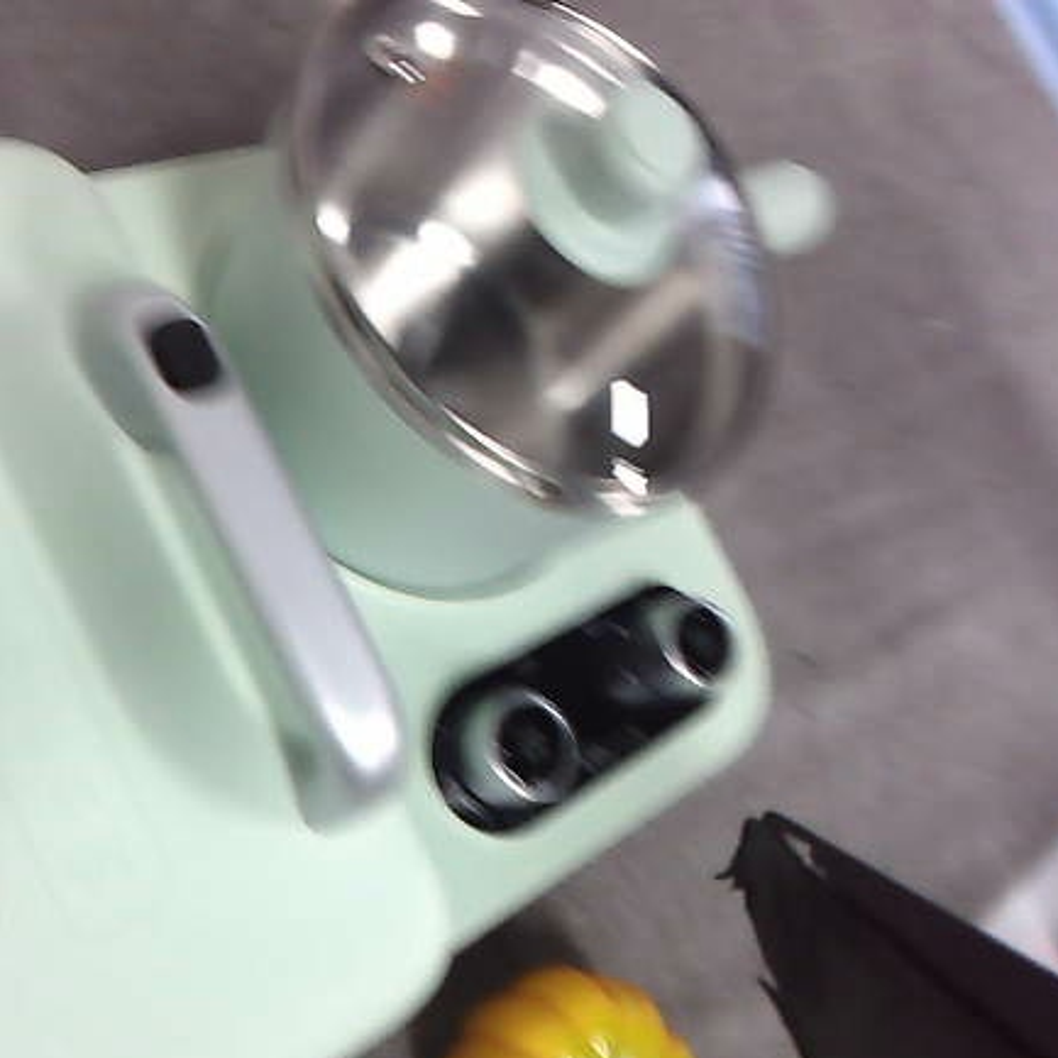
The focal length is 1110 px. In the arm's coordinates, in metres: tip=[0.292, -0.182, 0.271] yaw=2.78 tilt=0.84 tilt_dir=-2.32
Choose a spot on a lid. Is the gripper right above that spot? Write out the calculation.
Lid: at (529, 226)
Spot straight below the gripper: (101, 964)
Offset right in the picture ≈ 0.079 m
Offset up in the picture ≈ 0.178 m
Picture right, in the arm's axes = (cos(yaw), sin(yaw)) = (cos(2.78), sin(2.78)) = (-0.935, 0.354)
Picture up, in the arm's axes = (-sin(yaw), cos(yaw)) = (-0.354, -0.935)
Move = offset right * picture right + offset up * picture up = 0.079 * (-0.935, 0.354) + 0.178 * (-0.354, -0.935) = (-0.137, -0.138) m
New position = tip + move = (0.292, -0.182) + (-0.137, -0.138) = (0.155, -0.320) m
Distance to move = sqrt((-0.137)^2 + (-0.138)^2) = 0.194 m
Lined up (within 0.02 m)? 0.194 >= 0.02, so no
